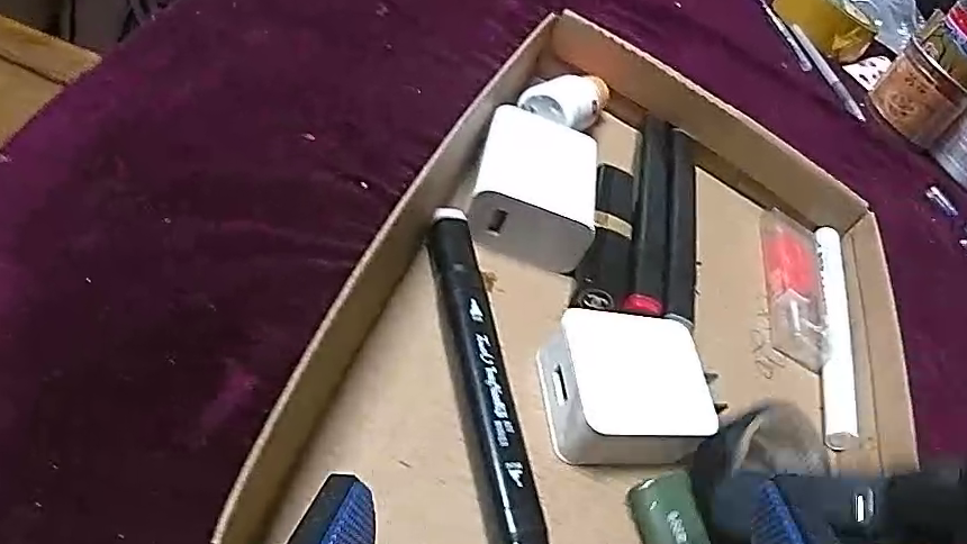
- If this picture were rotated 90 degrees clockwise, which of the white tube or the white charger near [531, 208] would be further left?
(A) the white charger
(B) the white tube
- B
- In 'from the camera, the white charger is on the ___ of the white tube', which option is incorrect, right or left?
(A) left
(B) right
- B
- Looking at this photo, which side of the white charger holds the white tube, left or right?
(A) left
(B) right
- B
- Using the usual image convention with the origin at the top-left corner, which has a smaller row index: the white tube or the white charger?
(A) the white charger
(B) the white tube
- A
